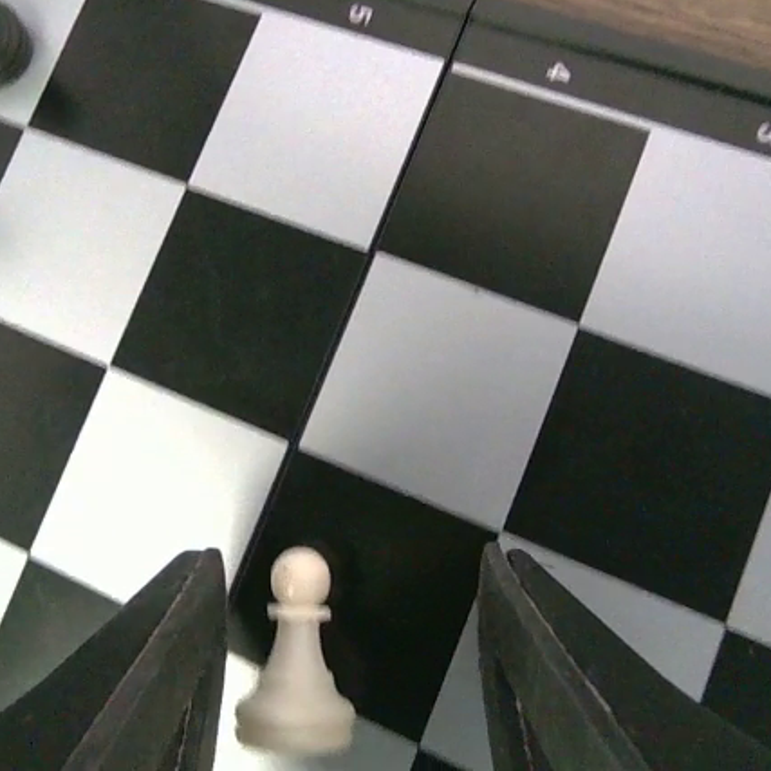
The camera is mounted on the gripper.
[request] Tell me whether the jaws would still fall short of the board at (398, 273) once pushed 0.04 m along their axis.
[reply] no
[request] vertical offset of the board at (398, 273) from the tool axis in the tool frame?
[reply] 0.035 m up
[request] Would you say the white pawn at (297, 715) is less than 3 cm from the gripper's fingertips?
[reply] yes
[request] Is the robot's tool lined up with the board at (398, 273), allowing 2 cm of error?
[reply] no
